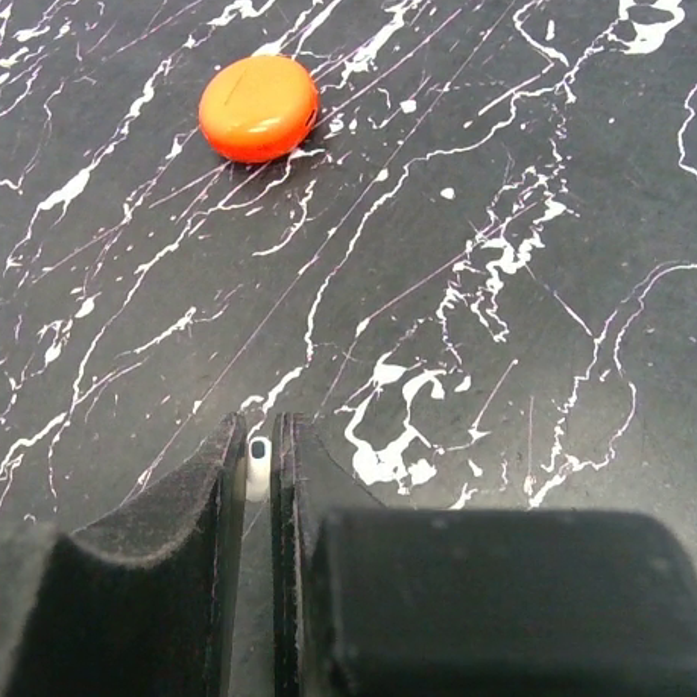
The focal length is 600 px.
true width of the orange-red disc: 0.048 metres
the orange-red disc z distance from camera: 0.235 metres
